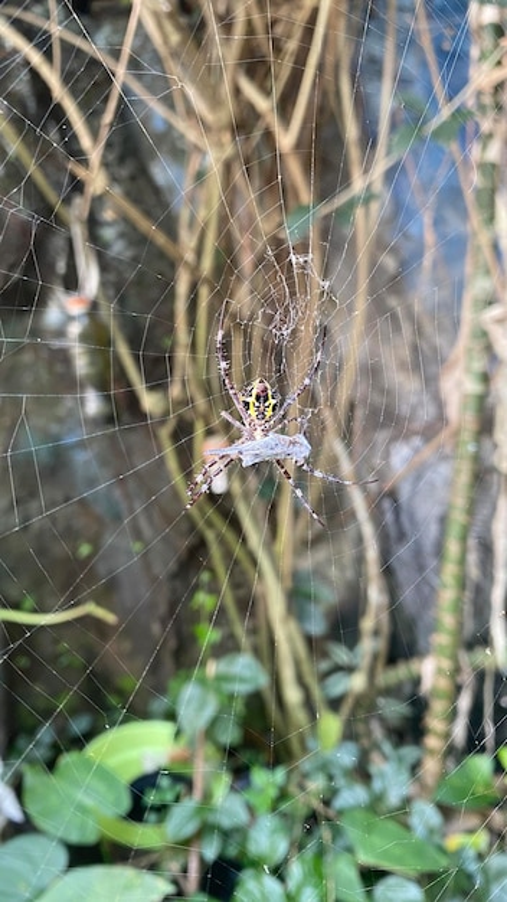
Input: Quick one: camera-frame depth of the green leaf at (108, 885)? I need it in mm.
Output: 634
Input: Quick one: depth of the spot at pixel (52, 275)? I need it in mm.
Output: 810
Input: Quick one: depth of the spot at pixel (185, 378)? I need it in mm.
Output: 837
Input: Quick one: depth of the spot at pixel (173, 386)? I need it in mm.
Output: 844
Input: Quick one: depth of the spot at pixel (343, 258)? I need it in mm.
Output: 853
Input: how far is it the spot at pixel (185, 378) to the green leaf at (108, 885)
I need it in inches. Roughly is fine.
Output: 15
